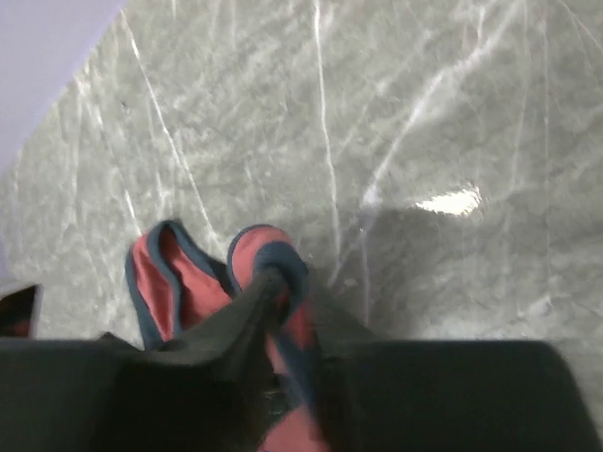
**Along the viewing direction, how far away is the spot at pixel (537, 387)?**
3.1 cm

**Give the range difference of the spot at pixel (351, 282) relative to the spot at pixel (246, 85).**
-4.1 cm

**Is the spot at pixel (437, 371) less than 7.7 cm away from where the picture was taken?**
yes

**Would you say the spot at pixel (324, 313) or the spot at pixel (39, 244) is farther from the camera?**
the spot at pixel (39, 244)

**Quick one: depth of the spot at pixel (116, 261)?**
44.3 cm

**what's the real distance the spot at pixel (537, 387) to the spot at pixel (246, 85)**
29.3 cm

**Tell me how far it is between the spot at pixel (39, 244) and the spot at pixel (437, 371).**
69.1 cm

